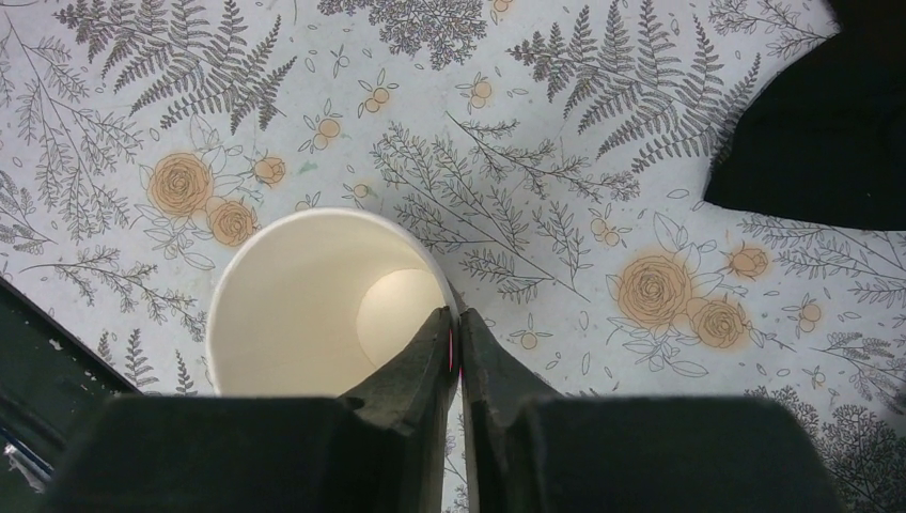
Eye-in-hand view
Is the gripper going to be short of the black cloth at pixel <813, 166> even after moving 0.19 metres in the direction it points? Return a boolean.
False
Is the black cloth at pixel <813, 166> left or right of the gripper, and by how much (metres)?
0.195 metres right or so.
